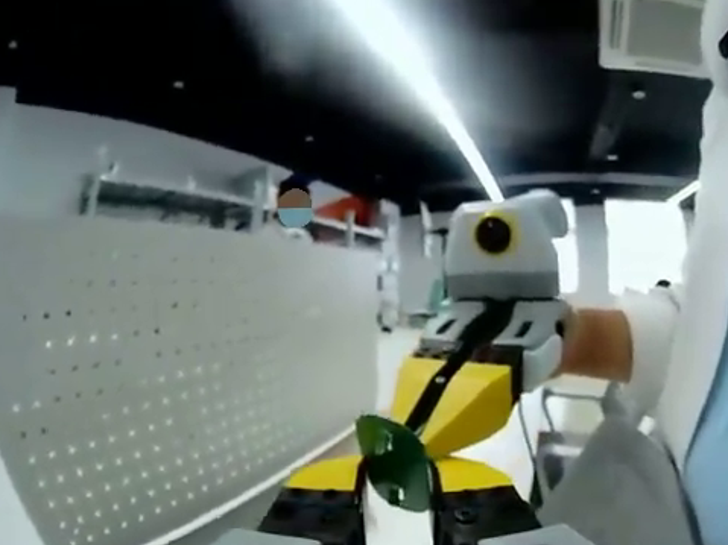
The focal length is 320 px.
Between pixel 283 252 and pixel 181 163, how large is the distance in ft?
9.567

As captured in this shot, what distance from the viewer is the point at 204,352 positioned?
0.348 meters

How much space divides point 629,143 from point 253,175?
4.264 meters

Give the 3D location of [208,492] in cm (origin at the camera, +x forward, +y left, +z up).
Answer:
(31.2, 21.1, -27.5)

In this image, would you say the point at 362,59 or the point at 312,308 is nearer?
the point at 312,308

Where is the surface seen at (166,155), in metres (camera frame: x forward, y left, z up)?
(2.491, 1.862, 1.133)

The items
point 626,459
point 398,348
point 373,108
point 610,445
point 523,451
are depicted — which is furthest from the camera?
point 373,108

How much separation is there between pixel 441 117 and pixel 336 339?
2.700 metres

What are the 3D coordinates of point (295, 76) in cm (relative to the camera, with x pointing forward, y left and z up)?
(240.9, 62.4, 171.3)

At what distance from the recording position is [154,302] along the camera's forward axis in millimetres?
296

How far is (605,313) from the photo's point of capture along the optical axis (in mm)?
233

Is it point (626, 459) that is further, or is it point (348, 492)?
point (626, 459)

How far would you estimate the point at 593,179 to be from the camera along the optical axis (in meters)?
3.772

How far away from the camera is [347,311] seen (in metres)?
0.624

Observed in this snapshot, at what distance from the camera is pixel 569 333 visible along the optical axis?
20.5cm

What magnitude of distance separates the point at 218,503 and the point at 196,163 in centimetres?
321.0

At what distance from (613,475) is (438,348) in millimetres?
264

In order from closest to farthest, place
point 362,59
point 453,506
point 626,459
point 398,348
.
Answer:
point 453,506 → point 626,459 → point 398,348 → point 362,59

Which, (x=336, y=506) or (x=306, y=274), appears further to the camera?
(x=306, y=274)

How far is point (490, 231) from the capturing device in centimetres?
18.4

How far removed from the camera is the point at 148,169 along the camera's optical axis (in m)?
2.339

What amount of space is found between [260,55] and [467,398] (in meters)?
2.757

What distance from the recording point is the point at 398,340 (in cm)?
173.8
